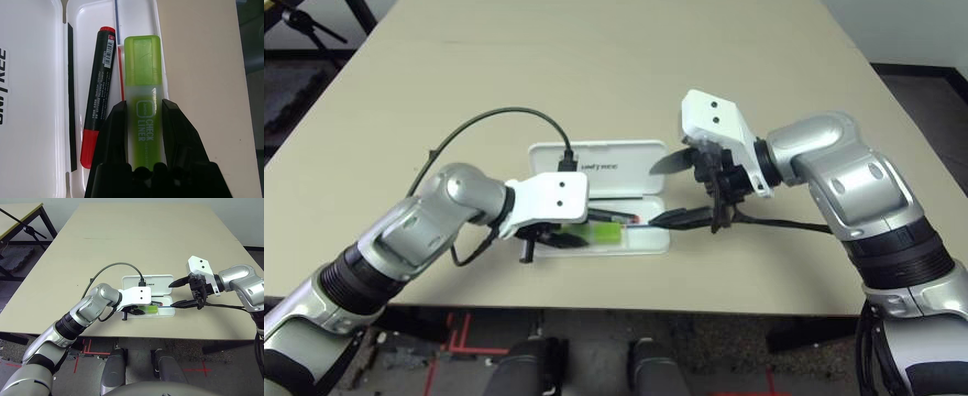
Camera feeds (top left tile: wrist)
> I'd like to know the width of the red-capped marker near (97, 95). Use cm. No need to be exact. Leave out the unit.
2
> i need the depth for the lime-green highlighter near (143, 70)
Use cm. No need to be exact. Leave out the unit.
11
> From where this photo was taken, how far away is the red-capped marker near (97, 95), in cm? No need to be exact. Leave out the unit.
14
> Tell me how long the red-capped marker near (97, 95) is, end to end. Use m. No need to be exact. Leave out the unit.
0.13
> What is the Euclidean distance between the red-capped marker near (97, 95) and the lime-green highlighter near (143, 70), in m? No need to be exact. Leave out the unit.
0.05
